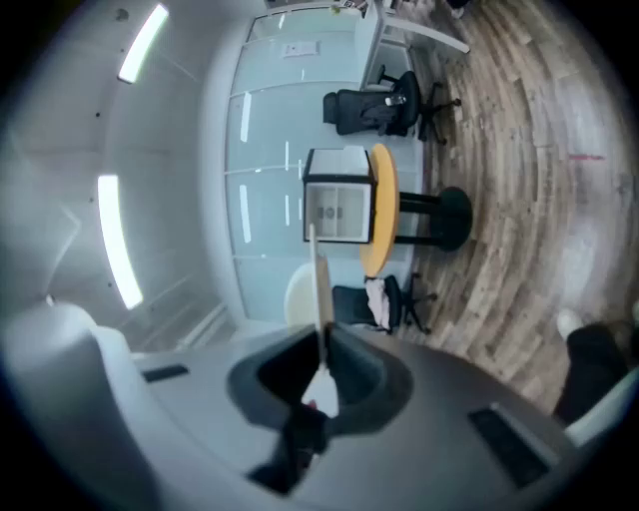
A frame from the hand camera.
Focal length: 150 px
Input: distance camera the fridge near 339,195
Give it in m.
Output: It's 1.096 m away.
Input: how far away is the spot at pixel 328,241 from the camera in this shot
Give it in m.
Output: Roughly 0.983 m.
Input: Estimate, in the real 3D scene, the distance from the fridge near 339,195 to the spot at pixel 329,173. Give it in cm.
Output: approx 26.0 cm
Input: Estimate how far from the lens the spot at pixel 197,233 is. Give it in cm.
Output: It's 179.7 cm away.
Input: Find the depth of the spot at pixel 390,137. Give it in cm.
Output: Roughly 130.9 cm.
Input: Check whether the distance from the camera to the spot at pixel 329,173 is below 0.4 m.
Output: Nope
